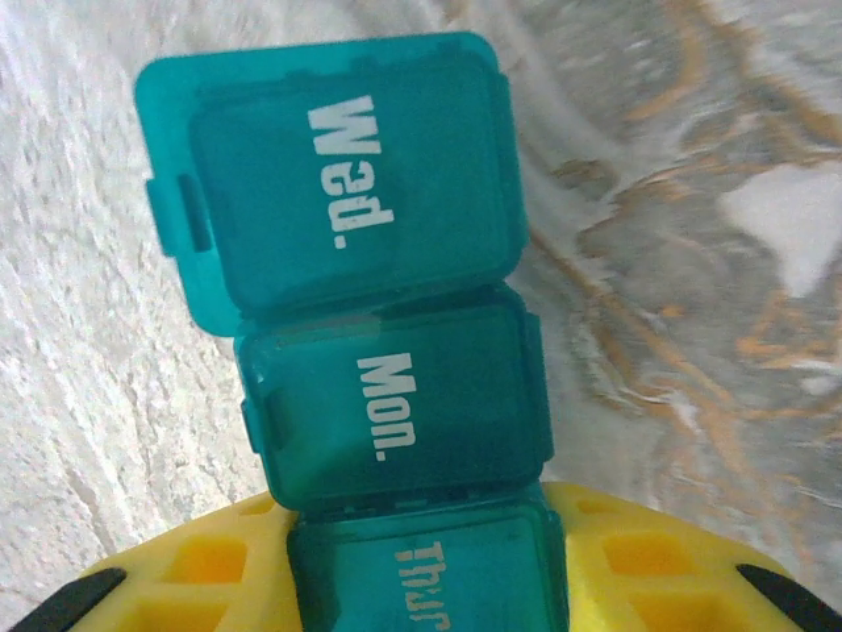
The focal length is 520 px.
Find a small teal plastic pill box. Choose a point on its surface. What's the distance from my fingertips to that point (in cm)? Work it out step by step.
Where the fingertips would meet: pixel (428, 511), depth ≈ 9.3 cm
Small teal plastic pill box: pixel (334, 178), depth ≈ 6.0 cm
Forward = object depth - fingertip depth = 6.0 - 9.3 = -3.3 cm
Right of the fingertips ≈ -1.1 cm
Down from the fingertips ≈ -5.2 cm
Straight-line distance = √(forward² + right² + down²) = √((-3.3)² + (-1.1)² + (-5.2)²) = 6.3 cm
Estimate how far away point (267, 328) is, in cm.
6.6
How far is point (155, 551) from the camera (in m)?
0.070
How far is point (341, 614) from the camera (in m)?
0.075
